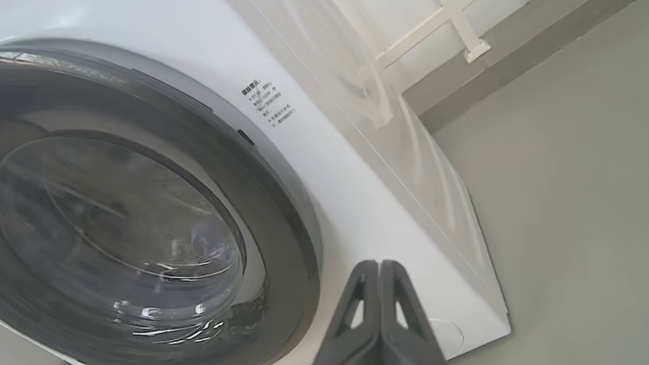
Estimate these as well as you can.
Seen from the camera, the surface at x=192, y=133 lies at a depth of 396 millimeters.
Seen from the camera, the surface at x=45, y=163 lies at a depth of 492 millimeters.
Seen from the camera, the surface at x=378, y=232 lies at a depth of 490 millimeters.
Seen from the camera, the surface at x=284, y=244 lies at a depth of 457 millimeters.
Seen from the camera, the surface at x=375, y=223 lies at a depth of 483 millimeters.
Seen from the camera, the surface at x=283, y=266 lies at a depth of 478 millimeters.
